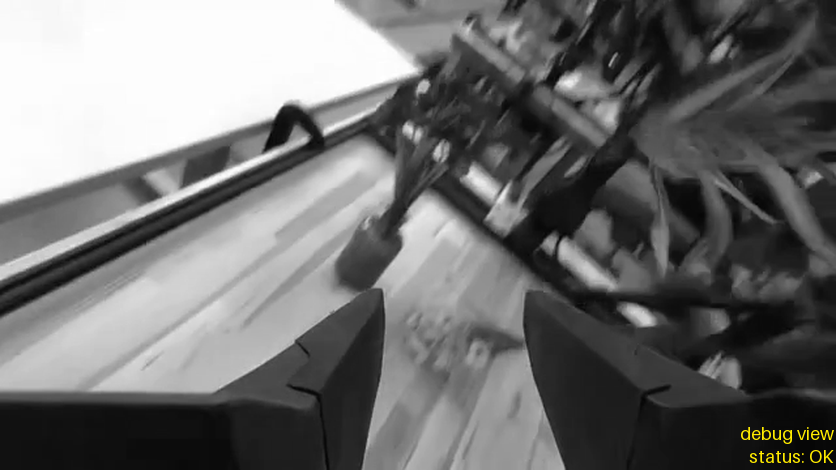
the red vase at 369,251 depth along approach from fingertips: 38 centimetres
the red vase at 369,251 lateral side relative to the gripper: left
